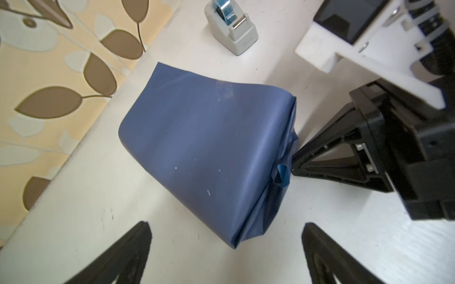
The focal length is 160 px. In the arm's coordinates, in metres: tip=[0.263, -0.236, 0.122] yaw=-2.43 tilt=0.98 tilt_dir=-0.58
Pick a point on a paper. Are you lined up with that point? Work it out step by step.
Paper: pixel (201, 147)
Going straight down, the gripper lands at: (248, 230)
Error right in the image ≈ -0.040 m
Error up in the image ≈ 0.073 m
Image right, in the arm's axes = (cos(yaw), sin(yaw)) = (cos(-2.43), sin(-2.43)) = (-0.757, -0.653)
Image up, in the arm's axes = (-sin(yaw), cos(yaw)) = (0.653, -0.757)
Move = error right * image right + error up * image up = -0.040 * (-0.757, -0.653) + 0.073 * (0.653, -0.757) = (0.078, -0.029) m
New position = tip + move = (0.263, -0.236) + (0.078, -0.029) = (0.341, -0.265) m
Length of the move = sqrt(0.078^2 + (-0.029)^2) = 0.083 m
Lined up (within 0.02 m)? 0.083 >= 0.02, so no
